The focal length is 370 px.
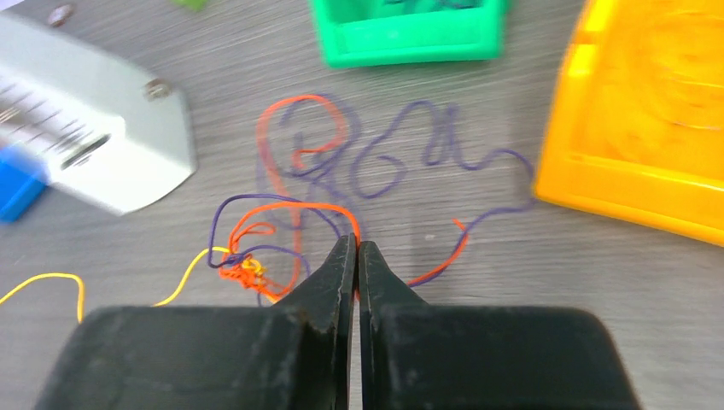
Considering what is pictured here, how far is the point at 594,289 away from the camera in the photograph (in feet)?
0.629

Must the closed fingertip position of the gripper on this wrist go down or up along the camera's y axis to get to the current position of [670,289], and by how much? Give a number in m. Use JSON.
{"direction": "down", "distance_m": 0.024}

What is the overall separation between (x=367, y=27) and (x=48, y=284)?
382mm

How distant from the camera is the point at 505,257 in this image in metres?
0.212

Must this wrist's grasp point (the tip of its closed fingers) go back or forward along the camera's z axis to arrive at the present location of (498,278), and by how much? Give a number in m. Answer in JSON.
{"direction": "forward", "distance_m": 0.061}

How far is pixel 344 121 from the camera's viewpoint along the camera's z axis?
28.2 centimetres

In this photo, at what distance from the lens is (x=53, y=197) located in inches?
15.50

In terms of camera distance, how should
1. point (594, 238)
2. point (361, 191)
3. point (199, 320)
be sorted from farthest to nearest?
point (361, 191), point (594, 238), point (199, 320)

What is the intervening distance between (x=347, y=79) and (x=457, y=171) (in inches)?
4.75

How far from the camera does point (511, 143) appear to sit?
9.05 inches

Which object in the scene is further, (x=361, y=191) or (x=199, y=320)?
(x=361, y=191)

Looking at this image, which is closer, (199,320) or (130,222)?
(199,320)

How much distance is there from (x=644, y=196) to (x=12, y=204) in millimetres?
533

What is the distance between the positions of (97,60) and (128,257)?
6.50 inches

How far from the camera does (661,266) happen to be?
184 mm

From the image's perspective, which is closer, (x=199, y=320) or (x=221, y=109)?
(x=199, y=320)

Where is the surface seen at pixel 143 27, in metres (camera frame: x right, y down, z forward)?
(-0.259, -0.209, 0.428)

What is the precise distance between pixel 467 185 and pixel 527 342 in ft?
0.682

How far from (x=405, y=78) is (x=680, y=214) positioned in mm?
185

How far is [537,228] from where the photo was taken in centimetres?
21.1

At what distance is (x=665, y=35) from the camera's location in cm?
21.1

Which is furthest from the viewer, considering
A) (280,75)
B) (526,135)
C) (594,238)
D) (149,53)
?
(149,53)

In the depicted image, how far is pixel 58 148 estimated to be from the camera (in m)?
0.278

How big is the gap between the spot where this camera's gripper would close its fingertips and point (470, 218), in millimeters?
103

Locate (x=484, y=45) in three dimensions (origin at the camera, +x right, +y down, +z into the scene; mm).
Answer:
(71, -95, 217)

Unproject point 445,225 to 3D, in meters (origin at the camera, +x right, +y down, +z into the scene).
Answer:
(0.051, 0.012, 0.231)

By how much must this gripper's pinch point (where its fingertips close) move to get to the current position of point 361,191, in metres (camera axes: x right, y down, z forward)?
(0.001, -0.027, 0.110)
